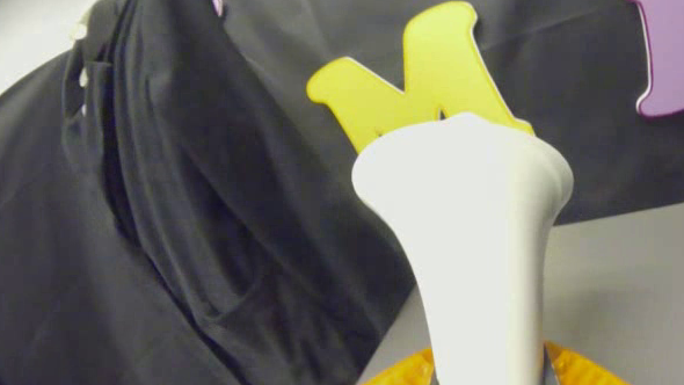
Of the spot at pixel (x=275, y=248) and the spot at pixel (x=652, y=0), the one sitting further away is the spot at pixel (x=652, y=0).
The spot at pixel (x=569, y=383) lies at a distance from the spot at pixel (x=500, y=225) of about 6.8 centimeters.
Looking at the spot at pixel (x=311, y=158) and the spot at pixel (x=569, y=383), the one further back is the spot at pixel (x=311, y=158).
In this image, the spot at pixel (x=312, y=360) is behind the spot at pixel (x=500, y=225) by roughly 19.0 centimeters.
